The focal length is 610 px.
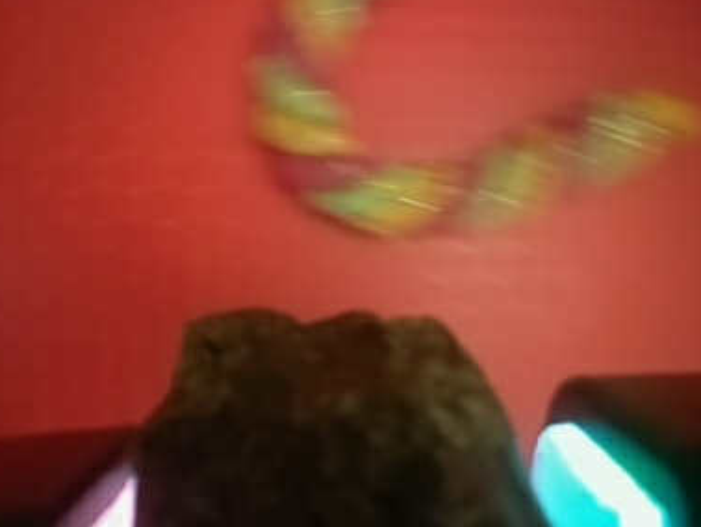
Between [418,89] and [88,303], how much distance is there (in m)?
0.098

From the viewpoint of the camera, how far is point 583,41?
155mm

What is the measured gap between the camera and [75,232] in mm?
150

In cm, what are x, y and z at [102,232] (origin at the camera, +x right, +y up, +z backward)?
(-6.1, 0.7, -15.0)

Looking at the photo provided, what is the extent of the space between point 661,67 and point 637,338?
2.91 inches

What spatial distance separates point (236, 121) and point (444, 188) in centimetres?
5.5

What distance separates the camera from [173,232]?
0.498 feet

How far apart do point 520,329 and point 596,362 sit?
0.024 metres

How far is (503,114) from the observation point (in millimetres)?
155

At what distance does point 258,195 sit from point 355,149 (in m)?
0.027

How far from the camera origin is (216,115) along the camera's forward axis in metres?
0.150

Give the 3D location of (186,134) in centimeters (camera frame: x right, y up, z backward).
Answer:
(-4.1, 3.2, -15.0)

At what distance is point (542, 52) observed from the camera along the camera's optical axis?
0.155 m

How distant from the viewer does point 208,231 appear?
0.152 metres

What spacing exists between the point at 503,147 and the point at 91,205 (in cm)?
10.4

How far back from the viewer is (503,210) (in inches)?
6.23

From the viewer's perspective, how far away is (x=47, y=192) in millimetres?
148

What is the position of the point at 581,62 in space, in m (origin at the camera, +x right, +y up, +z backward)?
(0.061, 0.053, -0.156)
